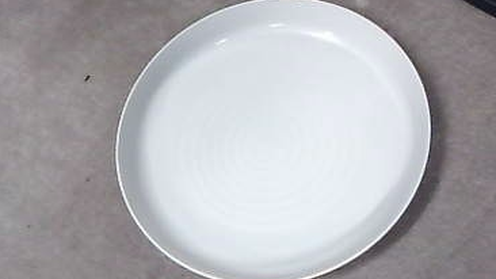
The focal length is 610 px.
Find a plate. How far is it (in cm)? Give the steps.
Pixel: (274, 130)
Opposite edges: (117, 141), (428, 141)
Span in pixels = 428 - 117 = 311 px
Physical span ~ 18.5 cm
Depth = focal length * physical span / span in pixels = 610 * 18.5 / 311 = 36.3 cm
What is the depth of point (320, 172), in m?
0.361
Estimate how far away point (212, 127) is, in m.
0.389
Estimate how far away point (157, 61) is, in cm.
39.8
